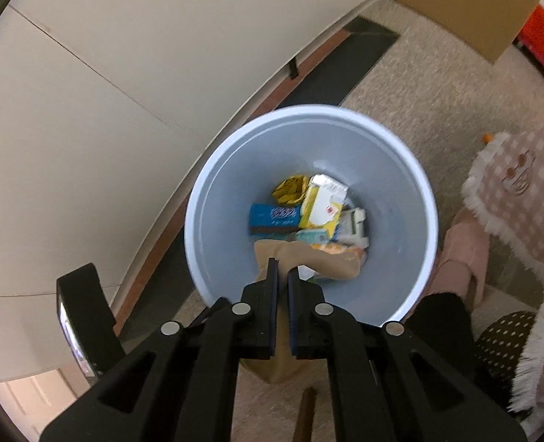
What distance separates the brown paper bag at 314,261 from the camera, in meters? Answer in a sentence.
Seen from the camera, the brown paper bag at 314,261 lies at a depth of 0.14m.
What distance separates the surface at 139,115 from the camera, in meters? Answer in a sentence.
Seen from the camera, the surface at 139,115 lies at a depth of 0.25m.
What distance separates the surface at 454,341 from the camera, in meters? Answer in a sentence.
Seen from the camera, the surface at 454,341 lies at a depth of 0.16m.
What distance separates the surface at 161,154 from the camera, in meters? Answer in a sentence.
Seen from the camera, the surface at 161,154 lies at a depth of 0.34m.
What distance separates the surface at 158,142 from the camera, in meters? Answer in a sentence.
Seen from the camera, the surface at 158,142 lies at a depth of 0.32m.
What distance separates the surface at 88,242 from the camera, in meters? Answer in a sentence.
Seen from the camera, the surface at 88,242 lies at a depth of 0.31m.
